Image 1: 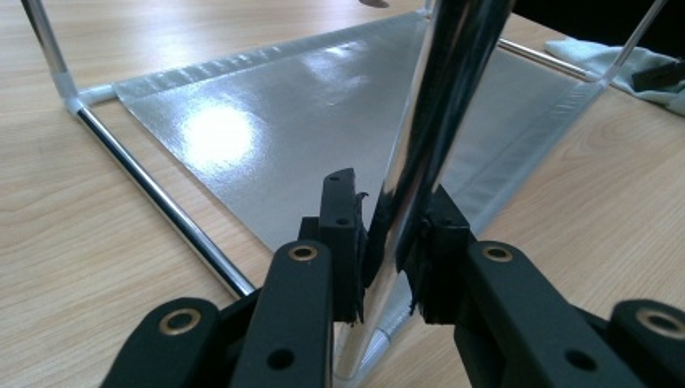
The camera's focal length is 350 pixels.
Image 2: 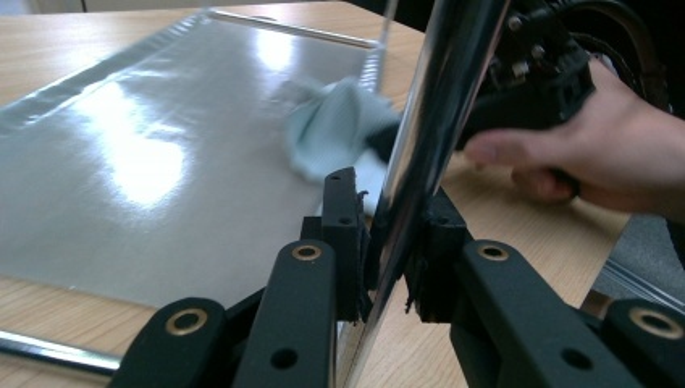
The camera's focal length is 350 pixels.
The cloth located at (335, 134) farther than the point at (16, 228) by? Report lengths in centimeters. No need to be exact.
7 cm
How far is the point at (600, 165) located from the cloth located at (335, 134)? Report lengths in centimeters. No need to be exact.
17 cm
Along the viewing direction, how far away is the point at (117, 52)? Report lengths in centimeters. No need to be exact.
37 cm
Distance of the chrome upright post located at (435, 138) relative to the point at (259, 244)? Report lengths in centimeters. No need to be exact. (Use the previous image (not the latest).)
14 cm
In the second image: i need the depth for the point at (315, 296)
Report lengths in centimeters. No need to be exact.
6 cm
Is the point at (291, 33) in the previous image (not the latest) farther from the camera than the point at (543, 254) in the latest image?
yes
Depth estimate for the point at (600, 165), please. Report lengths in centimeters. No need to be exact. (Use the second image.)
20 cm
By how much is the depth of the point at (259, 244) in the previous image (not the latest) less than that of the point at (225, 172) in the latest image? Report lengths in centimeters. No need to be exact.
6 cm
